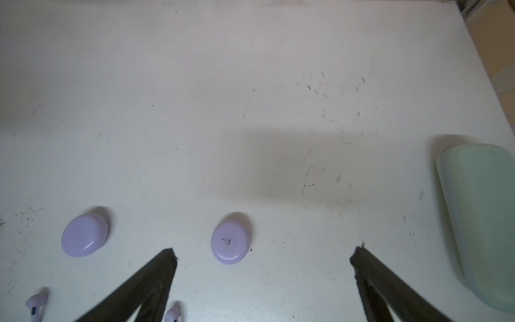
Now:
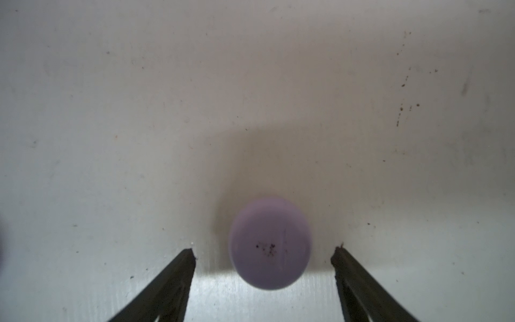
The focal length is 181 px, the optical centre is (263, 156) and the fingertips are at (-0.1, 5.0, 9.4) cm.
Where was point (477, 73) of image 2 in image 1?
[345, 171]
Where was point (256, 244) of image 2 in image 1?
[222, 238]
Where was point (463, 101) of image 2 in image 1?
[337, 185]
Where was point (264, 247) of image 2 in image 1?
[226, 240]
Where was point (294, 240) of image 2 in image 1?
[239, 238]
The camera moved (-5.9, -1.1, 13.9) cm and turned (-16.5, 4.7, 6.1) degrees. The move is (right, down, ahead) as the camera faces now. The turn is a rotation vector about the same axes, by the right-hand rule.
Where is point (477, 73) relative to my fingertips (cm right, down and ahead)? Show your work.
In image 1: (345, 171)
Lens distortion: small
Corrected for the turn = (345, 171) rotated by (16.5, -4.7, -6.1) degrees = (328, 111)
Parallax in x = 328 - 477 = -149 px
Pixels from centre = 328 - 263 = 65 px
Depth = (focal length * move right - pixels from centre * move ahead) / parallax = (181 * (-5.9) - 65 * 13.9) / (-149) = (-1067.9 - 903.5) / (-149) = -1971.4 / (-149) = 13.2 cm
Right of the camera ≈ 15.7 cm
Down from the camera ≈ -5.7 cm
Offset = (right, down, depth) - fingertips = (15.7, -5.7, 13.2) - (-0.1, 5.0, 9.4) = (15.8, -10.7, 3.8) cm
Between the fingers? no
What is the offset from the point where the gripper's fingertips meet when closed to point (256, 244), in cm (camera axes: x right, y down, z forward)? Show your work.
In image 1: (222, 238)
Lens distortion: small
Corrected for the turn = (222, 238) rotated by (16.5, -4.7, -6.1) degrees = (216, 186)
Parallax in y = 186 - 244 = -58 px
Pixels from centre = 186 - 156 = 30 px
Depth = (focal length * move down - pixels from centre * move ahead) / parallax = (181 * (-1.1) - 30 * 13.9) / (-58) = (-199.1 - 417) / (-58) = -616.1 / (-58) = 10.6 cm
Right of the camera ≈ -0.4 cm
Down from the camera ≈ 4.8 cm
Offset = (right, down, depth) - fingertips = (-0.4, 4.8, 10.6) - (-0.1, 5.0, 9.4) = (-0.3, -0.2, 1.2) cm
Between the fingers? maybe
